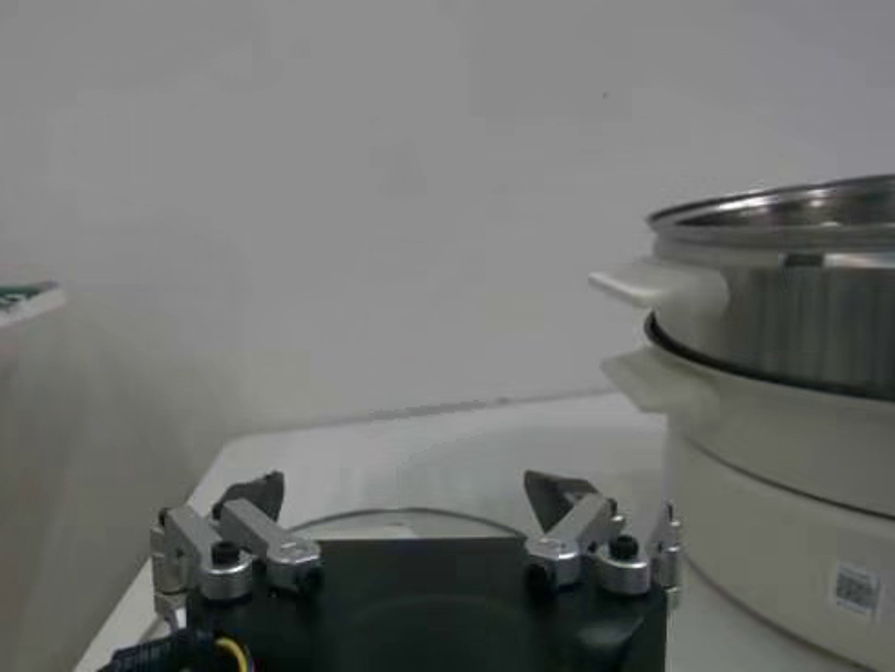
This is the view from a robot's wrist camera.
Operator: What would a ruler say the handle at (651, 283) is, lengthwise (mm)? Roughly is fine.
Robot: 76
Operator: Where along the depth axis is the handle at (651, 283), counting from the camera (mm)? Roughly is fine.
Robot: 315
